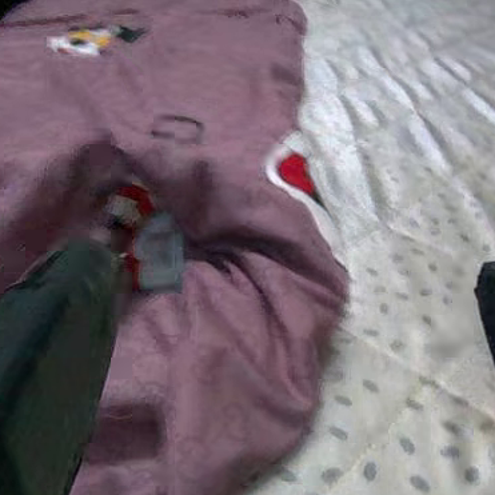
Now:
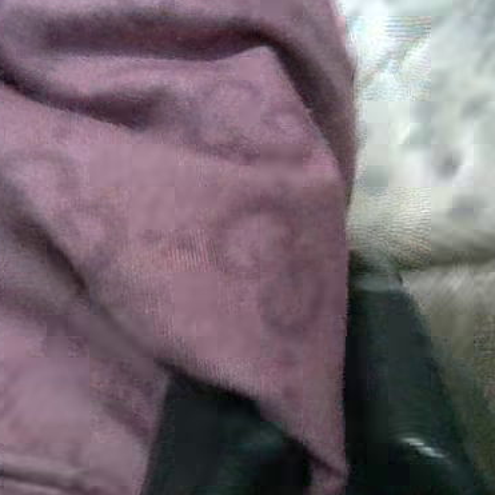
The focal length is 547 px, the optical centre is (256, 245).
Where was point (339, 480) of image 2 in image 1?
out of view
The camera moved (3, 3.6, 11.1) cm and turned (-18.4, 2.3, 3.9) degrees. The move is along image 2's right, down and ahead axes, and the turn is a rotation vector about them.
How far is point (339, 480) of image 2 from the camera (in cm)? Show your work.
In image 1: out of view, so can't triangulate
Estimated depth ≈ 6.0 cm
